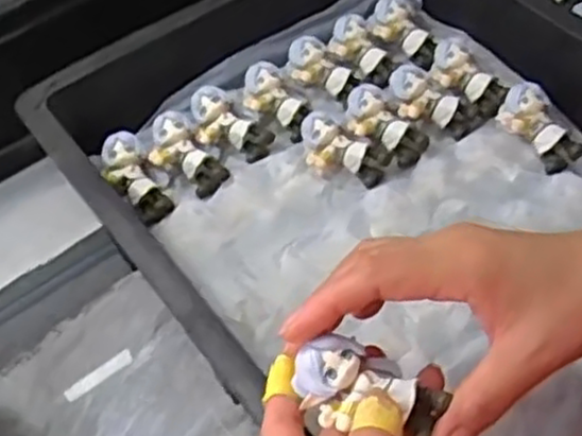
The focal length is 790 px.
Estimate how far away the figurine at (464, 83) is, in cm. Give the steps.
Edge pixels: (434, 49), (499, 106)
True size ≈ 6.1 cm
Size in the image = sqrt((499 - 434)^2 + (106 - 49)^2) = 86 px
Depth = focal length * true size / size in the image = 790 * 6.1 / 86 = 56.0 cm
